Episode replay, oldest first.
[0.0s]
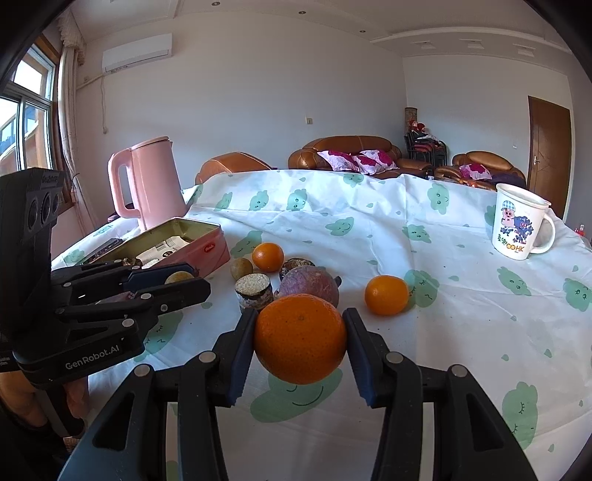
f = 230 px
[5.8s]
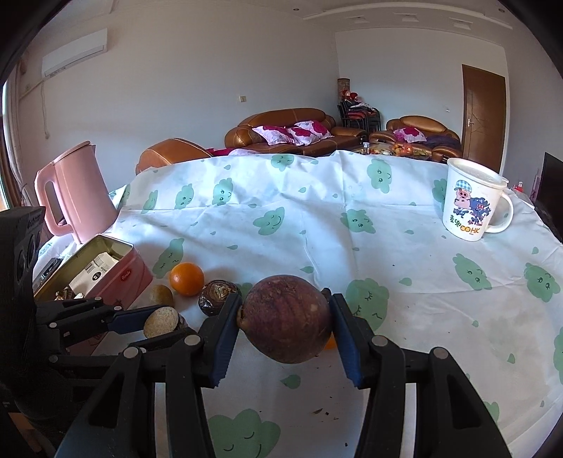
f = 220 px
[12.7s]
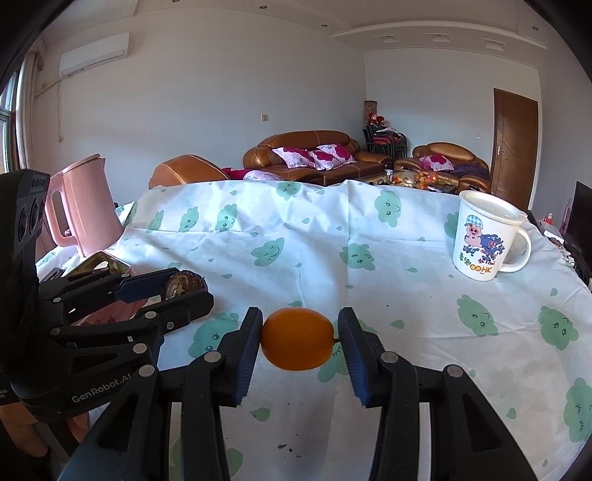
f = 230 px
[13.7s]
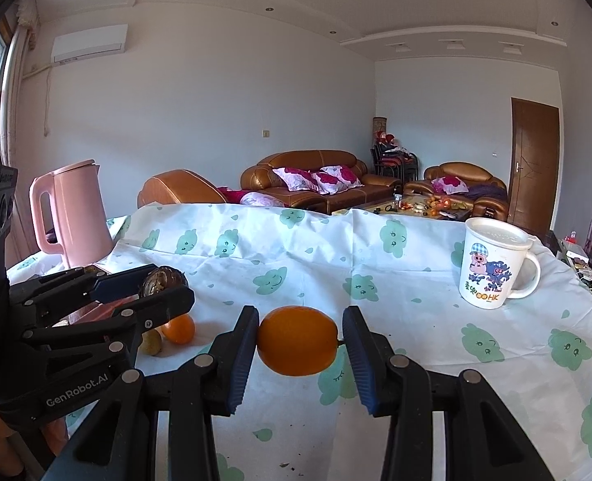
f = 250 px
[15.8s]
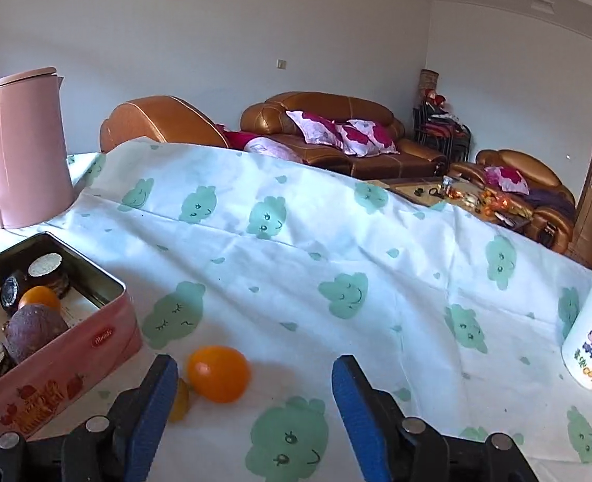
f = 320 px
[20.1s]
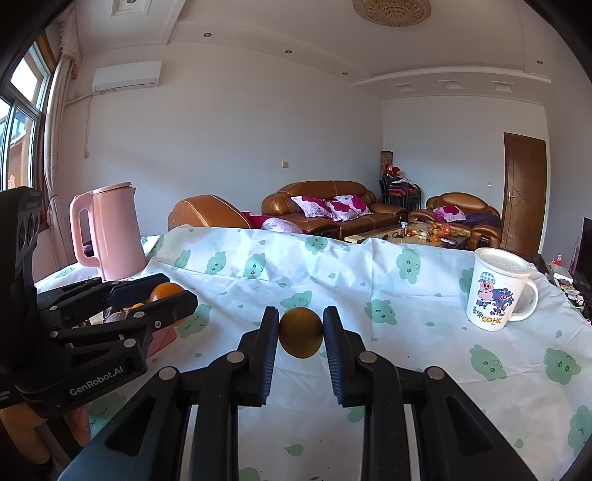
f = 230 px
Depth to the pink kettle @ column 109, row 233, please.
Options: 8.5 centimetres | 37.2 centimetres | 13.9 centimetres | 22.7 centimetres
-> 37.2 centimetres
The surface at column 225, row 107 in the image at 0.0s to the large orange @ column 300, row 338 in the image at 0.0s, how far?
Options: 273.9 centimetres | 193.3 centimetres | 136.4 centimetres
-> 273.9 centimetres
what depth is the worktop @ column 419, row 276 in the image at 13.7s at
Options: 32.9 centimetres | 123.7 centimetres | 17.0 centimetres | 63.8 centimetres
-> 32.9 centimetres
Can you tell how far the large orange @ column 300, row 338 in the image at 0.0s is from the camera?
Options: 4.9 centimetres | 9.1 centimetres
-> 9.1 centimetres
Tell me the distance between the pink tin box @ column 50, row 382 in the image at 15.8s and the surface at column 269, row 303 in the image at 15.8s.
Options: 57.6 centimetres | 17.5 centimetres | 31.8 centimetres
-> 17.5 centimetres
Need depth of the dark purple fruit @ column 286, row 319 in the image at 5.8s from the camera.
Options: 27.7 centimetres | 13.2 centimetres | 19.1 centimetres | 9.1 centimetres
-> 9.1 centimetres
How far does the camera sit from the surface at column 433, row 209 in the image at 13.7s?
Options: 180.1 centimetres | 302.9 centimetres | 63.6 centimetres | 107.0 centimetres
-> 180.1 centimetres
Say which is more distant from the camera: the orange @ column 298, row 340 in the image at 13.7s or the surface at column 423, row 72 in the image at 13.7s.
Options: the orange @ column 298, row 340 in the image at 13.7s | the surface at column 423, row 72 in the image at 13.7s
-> the surface at column 423, row 72 in the image at 13.7s
